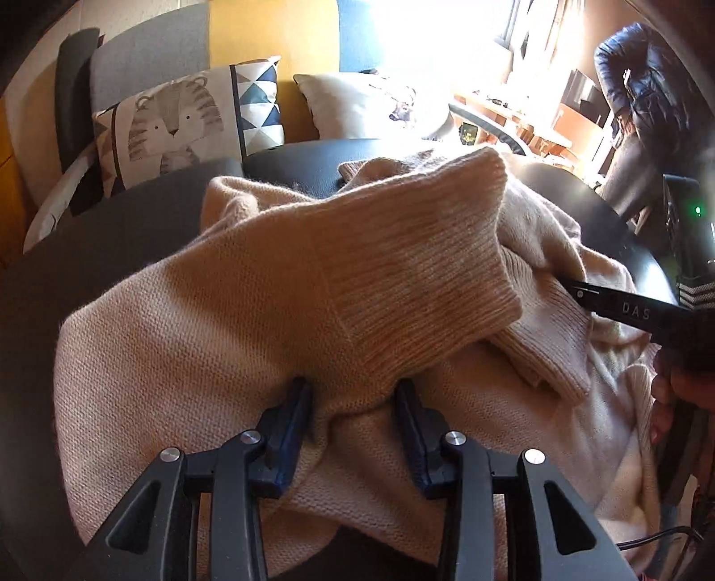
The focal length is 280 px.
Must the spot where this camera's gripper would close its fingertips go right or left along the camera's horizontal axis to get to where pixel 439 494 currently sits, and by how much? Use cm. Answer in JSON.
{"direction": "right", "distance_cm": 2.5}

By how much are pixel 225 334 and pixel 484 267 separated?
0.105 metres

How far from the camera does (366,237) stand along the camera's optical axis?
9.7 centimetres

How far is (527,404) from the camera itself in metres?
0.110

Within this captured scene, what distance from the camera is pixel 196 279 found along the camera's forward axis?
98mm

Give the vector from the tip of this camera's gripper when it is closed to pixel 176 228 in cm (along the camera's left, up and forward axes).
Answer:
(15.5, 10.9, 6.9)

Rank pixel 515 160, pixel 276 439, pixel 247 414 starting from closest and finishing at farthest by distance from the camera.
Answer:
pixel 276 439
pixel 247 414
pixel 515 160

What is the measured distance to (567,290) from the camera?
0.486 ft

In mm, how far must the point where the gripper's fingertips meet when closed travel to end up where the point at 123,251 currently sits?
228

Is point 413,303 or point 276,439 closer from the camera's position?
point 276,439

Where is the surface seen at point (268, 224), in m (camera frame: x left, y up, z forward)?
(0.032, 0.033, 0.097)

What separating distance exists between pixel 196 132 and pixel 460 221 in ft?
2.184

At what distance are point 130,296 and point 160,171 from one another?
61.7cm

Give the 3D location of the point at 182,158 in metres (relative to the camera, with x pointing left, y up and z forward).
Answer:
(0.398, 0.360, 0.479)

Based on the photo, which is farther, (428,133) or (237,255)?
(428,133)

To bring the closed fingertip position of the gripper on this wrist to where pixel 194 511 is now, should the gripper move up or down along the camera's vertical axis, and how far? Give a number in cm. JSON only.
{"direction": "down", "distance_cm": 2.0}

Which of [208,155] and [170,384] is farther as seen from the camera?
[208,155]

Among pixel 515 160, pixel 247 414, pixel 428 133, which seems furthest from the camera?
pixel 428 133

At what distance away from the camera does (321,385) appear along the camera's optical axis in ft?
0.345

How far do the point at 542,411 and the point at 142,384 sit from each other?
0.179 metres

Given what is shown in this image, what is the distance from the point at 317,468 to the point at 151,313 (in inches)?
3.51

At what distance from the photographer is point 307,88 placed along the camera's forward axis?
551 mm

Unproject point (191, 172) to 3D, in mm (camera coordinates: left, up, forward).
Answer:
(184, 160, 247)

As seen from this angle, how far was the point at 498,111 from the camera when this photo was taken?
33.35 inches

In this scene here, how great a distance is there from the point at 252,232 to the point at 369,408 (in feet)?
0.268

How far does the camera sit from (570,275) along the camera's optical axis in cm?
15.3

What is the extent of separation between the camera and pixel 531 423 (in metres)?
0.106
